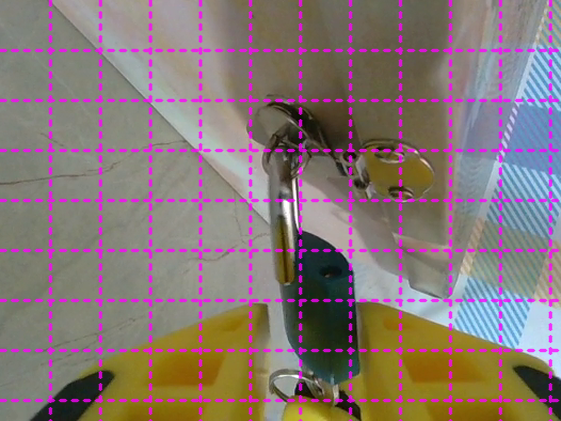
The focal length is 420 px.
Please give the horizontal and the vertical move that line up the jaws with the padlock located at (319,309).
0.2 cm to the right, 1.1 cm up
